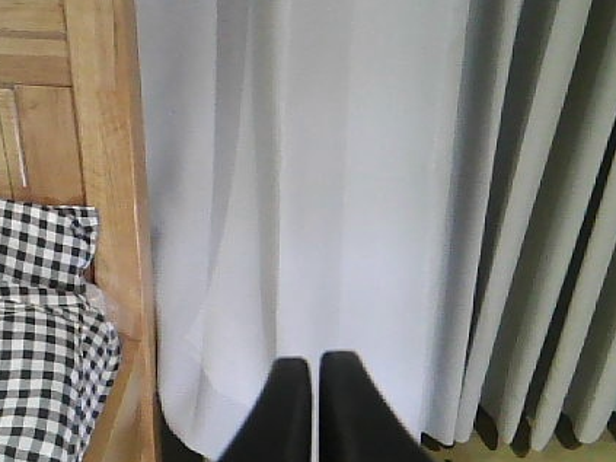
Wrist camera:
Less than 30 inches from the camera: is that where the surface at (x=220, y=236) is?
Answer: nope
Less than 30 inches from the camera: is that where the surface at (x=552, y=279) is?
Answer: nope
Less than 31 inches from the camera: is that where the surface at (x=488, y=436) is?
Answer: nope
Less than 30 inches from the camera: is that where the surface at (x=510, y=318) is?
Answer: nope
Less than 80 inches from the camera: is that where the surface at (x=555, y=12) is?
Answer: yep
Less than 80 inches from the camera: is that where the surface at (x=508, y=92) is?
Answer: yep
